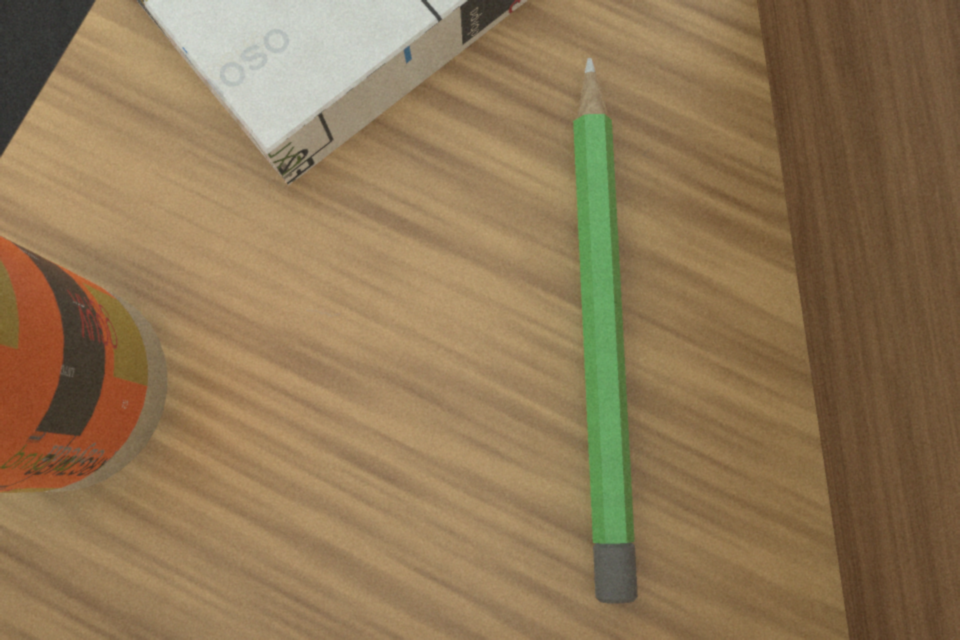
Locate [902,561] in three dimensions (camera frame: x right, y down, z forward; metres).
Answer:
(0.091, 0.052, 0.206)

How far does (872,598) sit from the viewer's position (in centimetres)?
22.4

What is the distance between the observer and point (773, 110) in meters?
0.26

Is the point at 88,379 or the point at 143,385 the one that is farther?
the point at 143,385

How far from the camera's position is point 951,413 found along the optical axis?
0.18 m

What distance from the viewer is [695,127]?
0.26 metres

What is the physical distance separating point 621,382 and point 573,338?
1.9 centimetres

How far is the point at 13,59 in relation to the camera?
0.81m

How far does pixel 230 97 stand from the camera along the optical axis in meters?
0.24

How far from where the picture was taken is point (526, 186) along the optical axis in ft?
0.86

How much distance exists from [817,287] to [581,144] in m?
0.07

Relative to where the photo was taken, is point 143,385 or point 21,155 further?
point 21,155

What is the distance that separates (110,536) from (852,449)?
18.6 centimetres

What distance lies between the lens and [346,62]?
239 mm

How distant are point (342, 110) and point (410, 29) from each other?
27mm

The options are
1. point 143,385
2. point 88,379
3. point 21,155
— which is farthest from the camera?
point 21,155

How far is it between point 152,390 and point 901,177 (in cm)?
18.0

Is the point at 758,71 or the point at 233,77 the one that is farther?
the point at 758,71

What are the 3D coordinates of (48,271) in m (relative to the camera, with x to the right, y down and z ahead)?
(-0.090, -0.010, 0.200)

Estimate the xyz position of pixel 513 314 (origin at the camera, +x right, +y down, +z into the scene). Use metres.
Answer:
(0.009, -0.001, 0.256)

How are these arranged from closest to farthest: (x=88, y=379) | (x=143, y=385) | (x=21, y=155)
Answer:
1. (x=88, y=379)
2. (x=143, y=385)
3. (x=21, y=155)

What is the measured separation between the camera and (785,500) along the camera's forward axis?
247 mm
